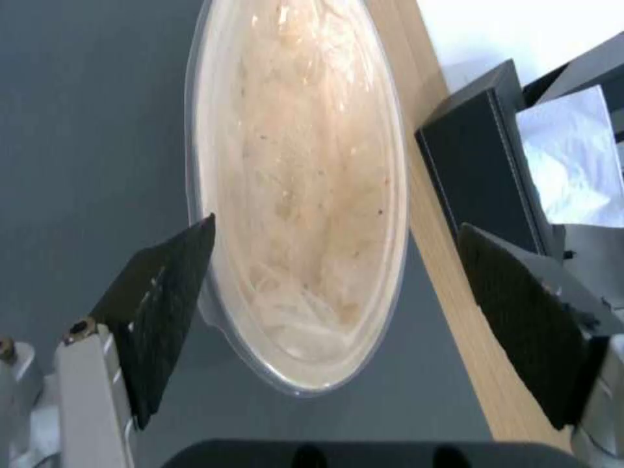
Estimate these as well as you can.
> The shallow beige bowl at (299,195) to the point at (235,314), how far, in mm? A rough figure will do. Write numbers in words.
Ninety-eight millimetres
